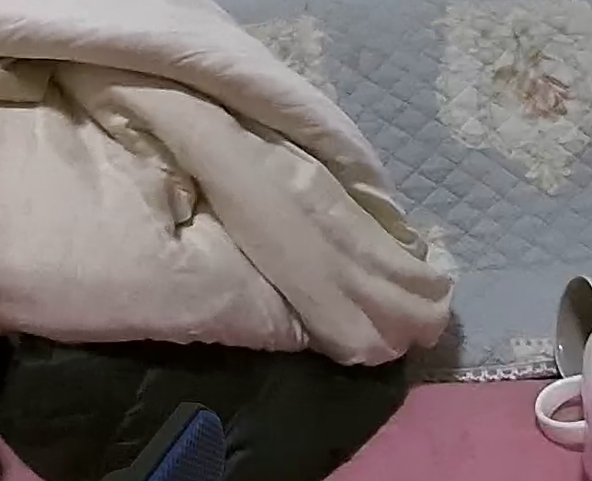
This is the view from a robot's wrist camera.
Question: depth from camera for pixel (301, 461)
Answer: 283 millimetres.

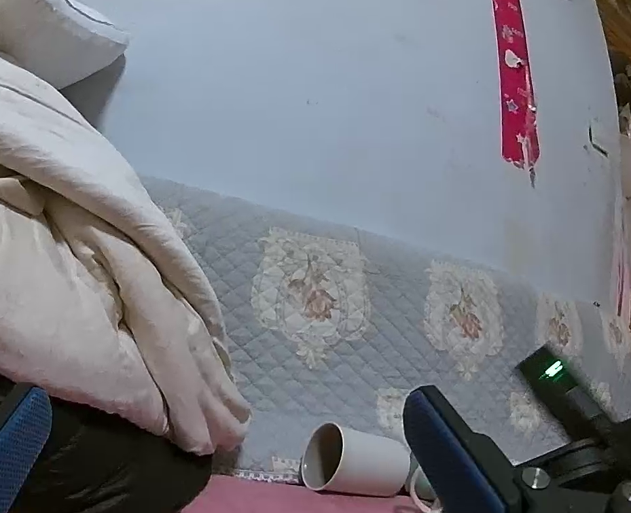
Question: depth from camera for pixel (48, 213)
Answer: 275 millimetres.

